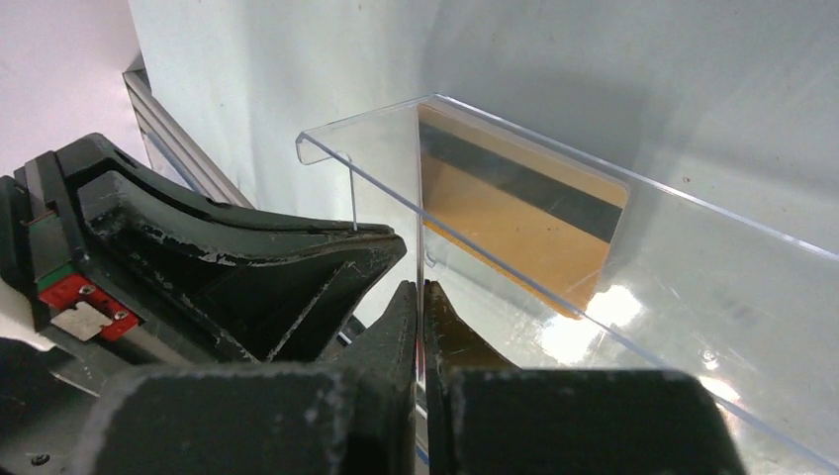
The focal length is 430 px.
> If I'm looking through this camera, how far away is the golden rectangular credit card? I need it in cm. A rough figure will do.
About 16 cm
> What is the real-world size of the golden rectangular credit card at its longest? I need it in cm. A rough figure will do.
About 8 cm
